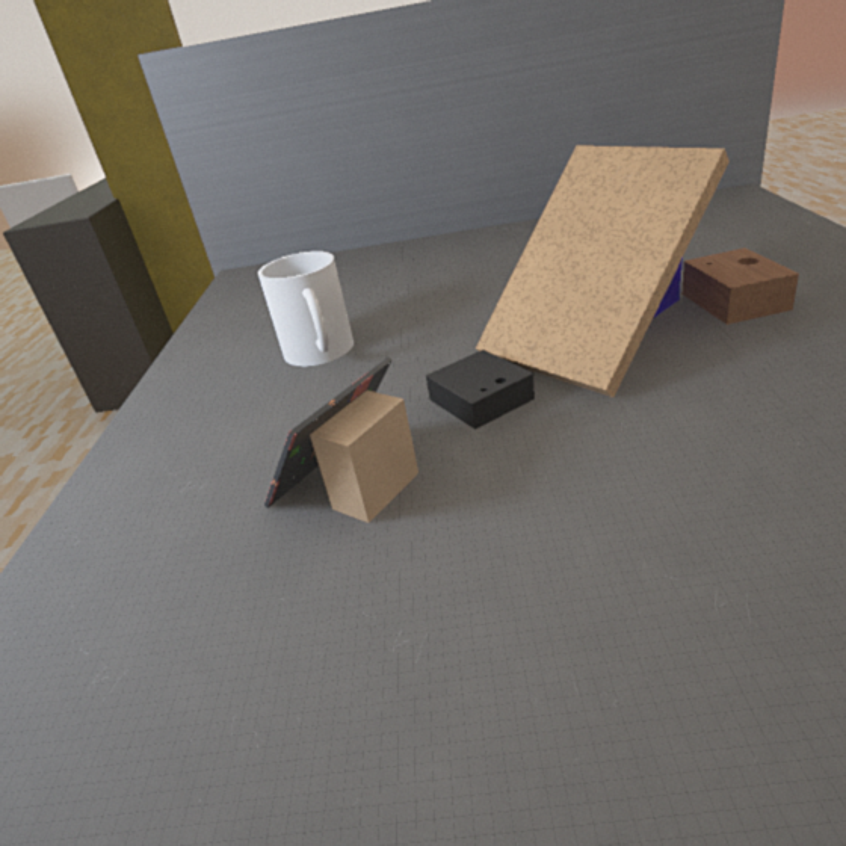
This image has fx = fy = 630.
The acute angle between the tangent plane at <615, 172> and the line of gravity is 49°.
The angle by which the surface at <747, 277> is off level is 2°.
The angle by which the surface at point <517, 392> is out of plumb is 1°.
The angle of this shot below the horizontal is 33°.
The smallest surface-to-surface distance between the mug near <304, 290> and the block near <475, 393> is 12.3 cm.
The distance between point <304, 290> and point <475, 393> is 21.9 cm.
